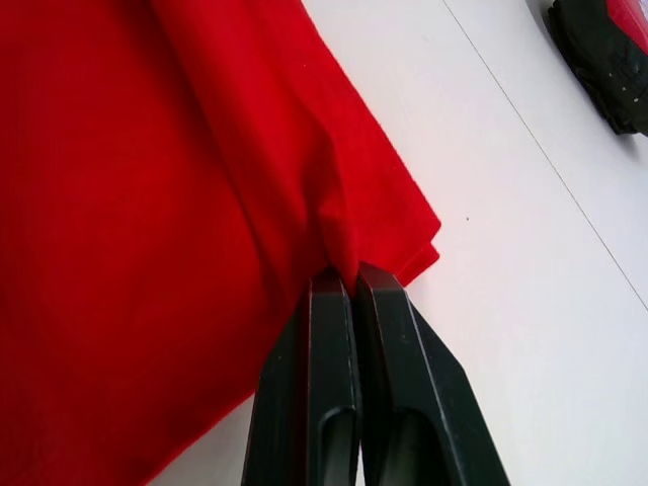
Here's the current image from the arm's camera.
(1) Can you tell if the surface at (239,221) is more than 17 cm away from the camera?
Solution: nope
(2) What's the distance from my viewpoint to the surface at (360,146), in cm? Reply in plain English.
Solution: The surface at (360,146) appears at a camera distance of 12.7 cm.
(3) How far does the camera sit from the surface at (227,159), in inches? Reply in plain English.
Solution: From where the picture was taken, the surface at (227,159) is about 4.3 in away.
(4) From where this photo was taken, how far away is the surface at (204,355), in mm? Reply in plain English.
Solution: The surface at (204,355) sits 95 mm from the camera.
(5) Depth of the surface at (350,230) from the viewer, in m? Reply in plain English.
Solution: Measured from the camera, the surface at (350,230) is 0.094 m away.
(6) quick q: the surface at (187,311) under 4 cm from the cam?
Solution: nope
